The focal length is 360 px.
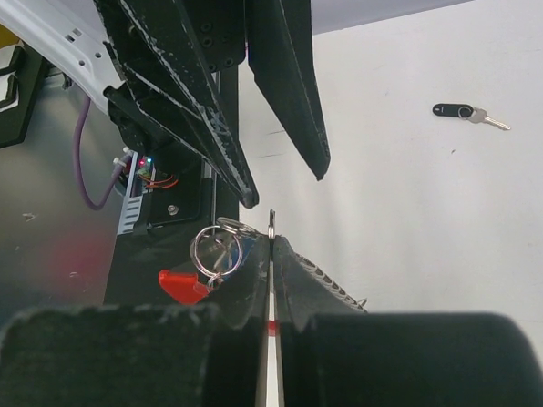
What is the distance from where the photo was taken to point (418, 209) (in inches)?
15.66

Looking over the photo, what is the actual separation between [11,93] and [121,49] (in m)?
0.66

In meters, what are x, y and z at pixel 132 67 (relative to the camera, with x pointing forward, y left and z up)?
(0.150, 0.059, 0.057)

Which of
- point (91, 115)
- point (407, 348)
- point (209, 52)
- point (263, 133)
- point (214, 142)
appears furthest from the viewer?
point (91, 115)

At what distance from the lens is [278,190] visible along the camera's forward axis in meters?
0.45

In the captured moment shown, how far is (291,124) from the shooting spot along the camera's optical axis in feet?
0.51

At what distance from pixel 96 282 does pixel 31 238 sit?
0.14 m

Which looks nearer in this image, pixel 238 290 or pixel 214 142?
pixel 238 290

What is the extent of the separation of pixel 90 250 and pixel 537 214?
1.726ft

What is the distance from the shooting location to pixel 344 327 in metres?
0.03

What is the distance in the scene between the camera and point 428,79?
49.6cm

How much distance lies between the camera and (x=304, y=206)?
43.1 cm

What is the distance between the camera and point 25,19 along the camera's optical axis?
1.137ft

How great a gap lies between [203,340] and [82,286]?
0.47 metres

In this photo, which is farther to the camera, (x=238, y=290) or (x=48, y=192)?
(x=48, y=192)

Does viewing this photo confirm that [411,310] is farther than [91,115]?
No

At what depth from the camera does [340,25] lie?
608mm

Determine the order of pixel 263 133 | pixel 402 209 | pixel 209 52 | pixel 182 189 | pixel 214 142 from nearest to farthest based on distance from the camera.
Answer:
1. pixel 214 142
2. pixel 209 52
3. pixel 402 209
4. pixel 182 189
5. pixel 263 133

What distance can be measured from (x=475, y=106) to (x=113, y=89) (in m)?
0.44

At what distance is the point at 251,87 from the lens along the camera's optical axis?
56.5cm

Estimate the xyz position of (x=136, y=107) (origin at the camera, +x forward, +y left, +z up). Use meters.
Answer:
(0.371, 0.141, 0.100)

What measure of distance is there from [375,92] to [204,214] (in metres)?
0.30

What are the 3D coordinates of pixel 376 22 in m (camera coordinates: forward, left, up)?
(0.585, -0.175, 0.302)
